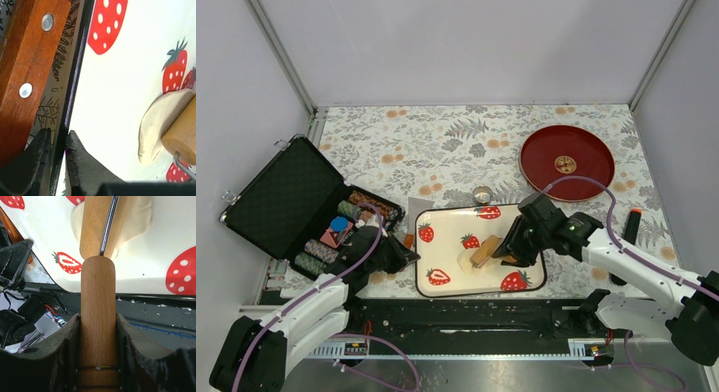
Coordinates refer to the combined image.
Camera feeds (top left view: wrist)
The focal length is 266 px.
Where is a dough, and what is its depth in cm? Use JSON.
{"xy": [158, 126], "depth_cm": 25.4}
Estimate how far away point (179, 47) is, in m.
0.238
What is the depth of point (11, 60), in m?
0.107
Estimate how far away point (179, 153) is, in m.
0.256
